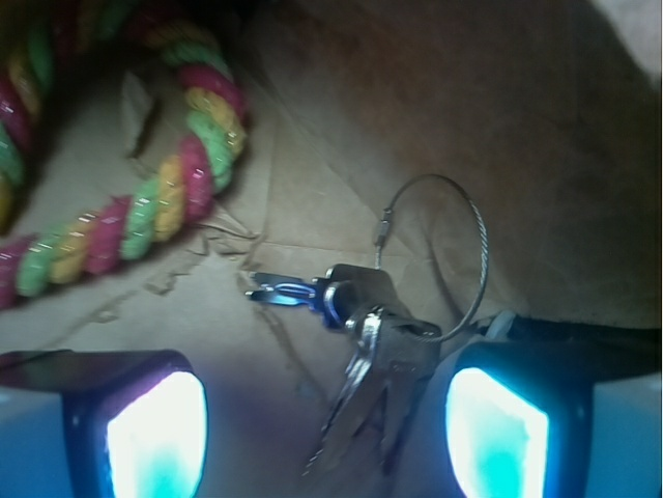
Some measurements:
distance camera to the spot at x=196, y=265 (metres): 0.115
sensor-to-spot at x=309, y=161 distance (metres): 0.134
the spot at x=203, y=260 camera depth (metres): 0.116
the spot at x=305, y=127 minus the spot at x=374, y=396 depth (metres): 0.025
distance between the spot at x=305, y=127 and the spot at x=374, y=396 (metres): 0.103
